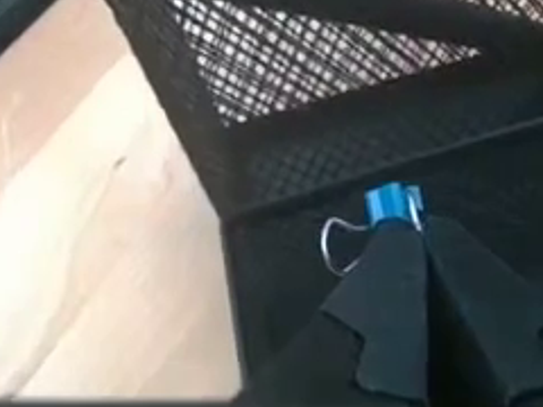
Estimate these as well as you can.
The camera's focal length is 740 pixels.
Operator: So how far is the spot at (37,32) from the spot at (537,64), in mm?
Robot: 172 mm
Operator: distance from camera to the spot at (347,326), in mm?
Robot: 74 mm
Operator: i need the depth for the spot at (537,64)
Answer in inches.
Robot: 6.4 in
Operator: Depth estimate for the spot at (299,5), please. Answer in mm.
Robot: 121 mm
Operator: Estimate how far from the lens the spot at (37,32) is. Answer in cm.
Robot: 25.7 cm
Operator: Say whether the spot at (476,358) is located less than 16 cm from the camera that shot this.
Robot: Yes
